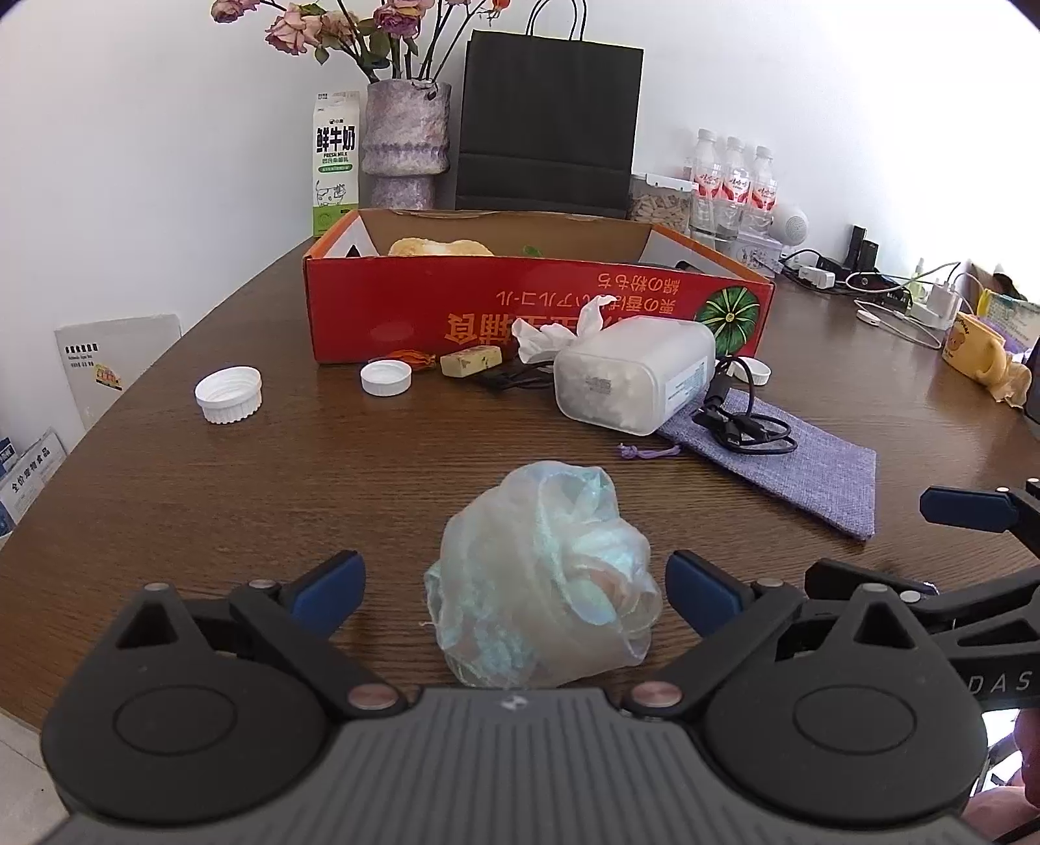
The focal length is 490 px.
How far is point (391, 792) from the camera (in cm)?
4.1
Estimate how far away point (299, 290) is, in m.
0.43
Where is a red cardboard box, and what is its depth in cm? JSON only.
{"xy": [370, 306], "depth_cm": 27.6}
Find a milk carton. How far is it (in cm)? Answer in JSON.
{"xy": [337, 112], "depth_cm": 56.1}
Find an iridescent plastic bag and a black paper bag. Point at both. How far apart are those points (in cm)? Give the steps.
Iridescent plastic bag: pixel (543, 591), depth ≈ 10.6 cm
Black paper bag: pixel (546, 139), depth ≈ 60.5 cm
Gap in the image plane ≈ 46.1 cm
Depth gap = 60.5 - 10.6 = 49.9 cm
Total distance = √(gap in the image plane² + depth gap²) = √(46.1² + 49.9²) = 67.9 cm
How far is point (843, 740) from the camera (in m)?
0.04
